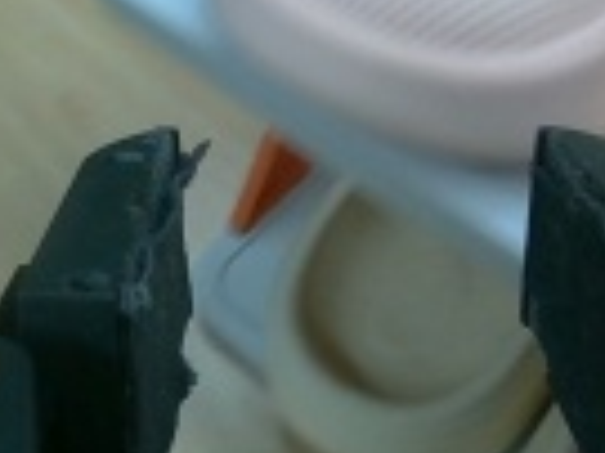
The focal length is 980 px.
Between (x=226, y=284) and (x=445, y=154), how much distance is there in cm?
17.4

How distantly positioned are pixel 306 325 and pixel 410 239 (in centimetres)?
4.7

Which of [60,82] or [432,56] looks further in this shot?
[60,82]

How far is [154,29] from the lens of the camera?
0.650 ft

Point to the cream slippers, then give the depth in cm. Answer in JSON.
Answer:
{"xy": [410, 338], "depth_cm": 29.2}

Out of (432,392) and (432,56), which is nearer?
(432,56)

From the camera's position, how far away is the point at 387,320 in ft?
0.962

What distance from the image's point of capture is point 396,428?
26.3cm

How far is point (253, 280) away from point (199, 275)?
1.9 centimetres

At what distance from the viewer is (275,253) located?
1.133 feet

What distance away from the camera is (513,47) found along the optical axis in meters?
0.181

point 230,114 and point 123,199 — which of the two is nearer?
point 123,199

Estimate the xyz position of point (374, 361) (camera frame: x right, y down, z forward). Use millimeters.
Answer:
(21, 39, 288)

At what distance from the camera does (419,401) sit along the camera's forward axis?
284 mm

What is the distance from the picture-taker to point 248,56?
18.8cm

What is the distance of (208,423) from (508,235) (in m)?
0.182

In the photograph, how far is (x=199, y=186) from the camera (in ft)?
1.233

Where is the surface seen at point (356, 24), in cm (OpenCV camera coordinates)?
(1.0, -3.9, 18.5)
